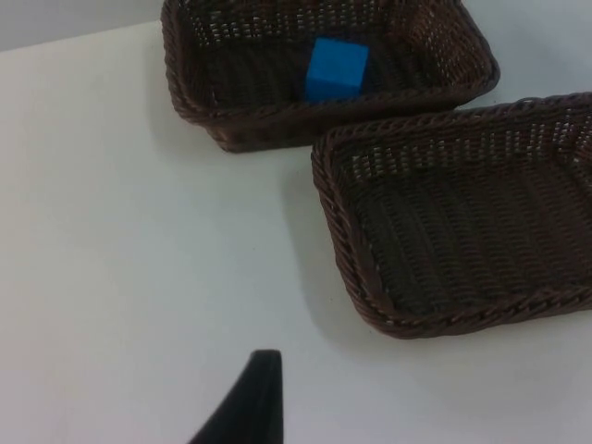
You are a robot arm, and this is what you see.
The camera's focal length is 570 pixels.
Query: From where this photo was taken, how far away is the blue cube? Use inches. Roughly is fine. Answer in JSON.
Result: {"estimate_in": 20}
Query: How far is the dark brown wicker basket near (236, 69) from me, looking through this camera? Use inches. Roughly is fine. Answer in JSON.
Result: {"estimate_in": 23}
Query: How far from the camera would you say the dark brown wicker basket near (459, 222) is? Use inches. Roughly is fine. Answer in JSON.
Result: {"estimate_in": 19}
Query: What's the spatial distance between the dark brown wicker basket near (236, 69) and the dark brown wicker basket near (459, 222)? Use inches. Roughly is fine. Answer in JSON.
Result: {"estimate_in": 11}
